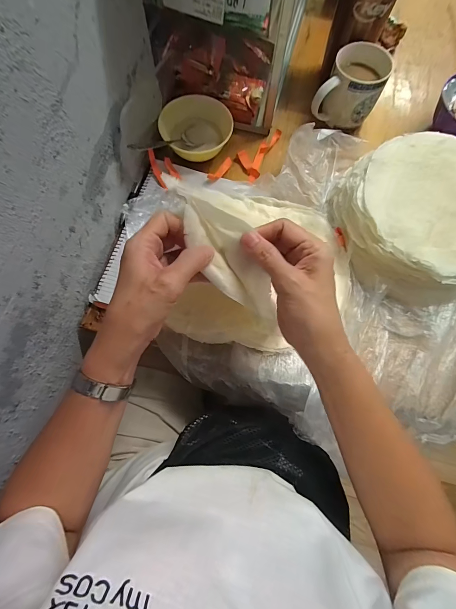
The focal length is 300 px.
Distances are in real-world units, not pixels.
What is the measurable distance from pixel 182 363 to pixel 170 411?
10.5 cm

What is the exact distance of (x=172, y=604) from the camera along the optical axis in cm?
19.3

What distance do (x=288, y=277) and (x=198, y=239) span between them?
0.098 m

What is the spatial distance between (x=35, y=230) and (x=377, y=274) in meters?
0.415

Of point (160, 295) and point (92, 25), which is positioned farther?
point (92, 25)

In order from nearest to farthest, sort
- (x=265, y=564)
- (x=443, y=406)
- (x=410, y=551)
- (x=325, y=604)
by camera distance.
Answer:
(x=325, y=604) → (x=265, y=564) → (x=410, y=551) → (x=443, y=406)

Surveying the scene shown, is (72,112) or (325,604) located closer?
(325,604)

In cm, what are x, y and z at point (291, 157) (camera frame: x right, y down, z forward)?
(9.8, -22.6, 46.2)

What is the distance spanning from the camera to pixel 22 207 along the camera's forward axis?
0.901 feet

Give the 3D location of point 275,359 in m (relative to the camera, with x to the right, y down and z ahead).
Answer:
(0.064, 0.074, 0.405)

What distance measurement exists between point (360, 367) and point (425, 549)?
0.194 meters

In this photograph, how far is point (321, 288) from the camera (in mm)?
269

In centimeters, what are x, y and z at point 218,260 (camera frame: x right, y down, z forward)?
(-1.0, -4.5, 30.6)

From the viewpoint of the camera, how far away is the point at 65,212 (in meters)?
0.335

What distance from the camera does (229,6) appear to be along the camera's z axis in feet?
1.224

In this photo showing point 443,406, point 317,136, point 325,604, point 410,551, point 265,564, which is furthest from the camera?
point 317,136

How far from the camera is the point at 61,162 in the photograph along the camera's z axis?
309 mm

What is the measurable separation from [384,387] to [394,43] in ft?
2.164

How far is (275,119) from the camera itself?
1.798 feet

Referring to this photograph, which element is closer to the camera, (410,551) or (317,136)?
(410,551)

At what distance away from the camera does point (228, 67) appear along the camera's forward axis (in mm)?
537

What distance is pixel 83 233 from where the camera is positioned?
15.00 inches

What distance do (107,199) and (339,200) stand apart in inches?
13.25
